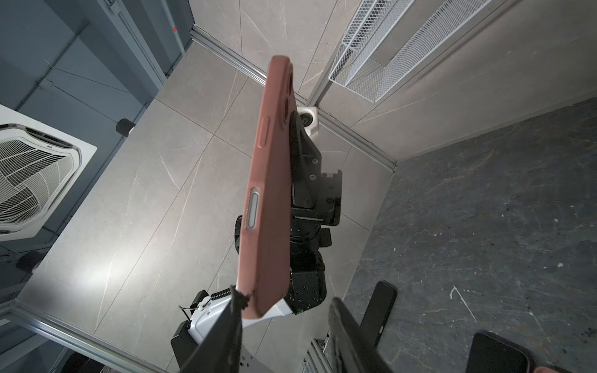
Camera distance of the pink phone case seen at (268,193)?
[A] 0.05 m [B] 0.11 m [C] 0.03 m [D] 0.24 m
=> B
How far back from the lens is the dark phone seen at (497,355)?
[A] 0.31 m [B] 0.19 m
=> A
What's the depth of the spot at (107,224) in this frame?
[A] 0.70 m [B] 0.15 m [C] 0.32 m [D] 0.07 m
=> A
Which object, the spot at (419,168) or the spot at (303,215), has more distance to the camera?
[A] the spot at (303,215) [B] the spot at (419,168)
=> B
